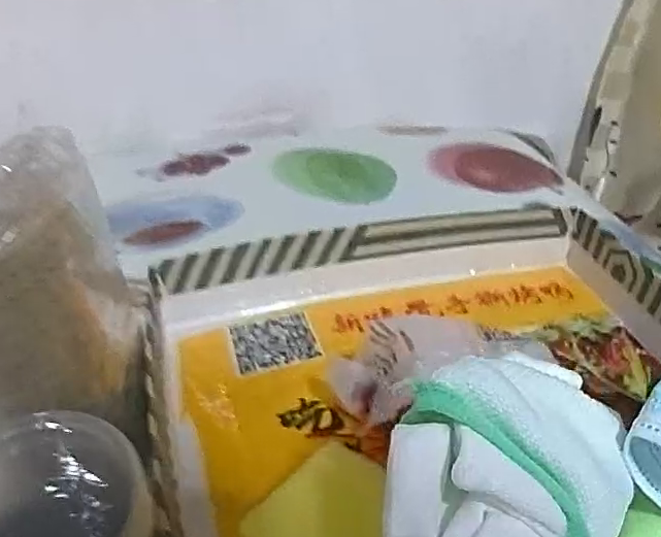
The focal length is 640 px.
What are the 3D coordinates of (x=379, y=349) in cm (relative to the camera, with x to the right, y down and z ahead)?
(1.7, 2.8, 21.4)

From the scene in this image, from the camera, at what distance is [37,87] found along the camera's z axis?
47.4 centimetres

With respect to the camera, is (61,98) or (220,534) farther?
(61,98)

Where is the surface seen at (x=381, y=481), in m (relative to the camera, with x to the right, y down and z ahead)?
(0.014, 0.061, 0.176)

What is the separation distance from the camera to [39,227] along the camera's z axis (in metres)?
0.16

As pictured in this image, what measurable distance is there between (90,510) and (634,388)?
22.2 cm

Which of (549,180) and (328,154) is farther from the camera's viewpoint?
(328,154)

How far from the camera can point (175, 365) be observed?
0.902 feet

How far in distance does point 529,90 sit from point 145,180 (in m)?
0.38

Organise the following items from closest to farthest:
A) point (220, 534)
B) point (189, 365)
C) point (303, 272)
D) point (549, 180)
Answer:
point (220, 534) → point (189, 365) → point (303, 272) → point (549, 180)

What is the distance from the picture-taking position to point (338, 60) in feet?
1.78

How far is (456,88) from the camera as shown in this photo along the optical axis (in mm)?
586

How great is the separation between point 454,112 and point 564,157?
0.15 meters

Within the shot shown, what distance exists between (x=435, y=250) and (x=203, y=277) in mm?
116

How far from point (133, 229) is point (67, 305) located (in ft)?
0.73

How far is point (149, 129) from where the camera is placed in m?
0.53

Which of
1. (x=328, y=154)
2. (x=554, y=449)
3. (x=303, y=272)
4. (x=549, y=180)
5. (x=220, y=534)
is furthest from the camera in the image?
(x=328, y=154)

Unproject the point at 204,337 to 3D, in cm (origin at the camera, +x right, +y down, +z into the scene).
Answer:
(-5.9, 2.9, 29.0)

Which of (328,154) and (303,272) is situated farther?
(328,154)

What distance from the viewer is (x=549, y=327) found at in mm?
288

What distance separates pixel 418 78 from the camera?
572 mm

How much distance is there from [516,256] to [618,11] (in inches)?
16.09

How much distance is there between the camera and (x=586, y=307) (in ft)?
1.00
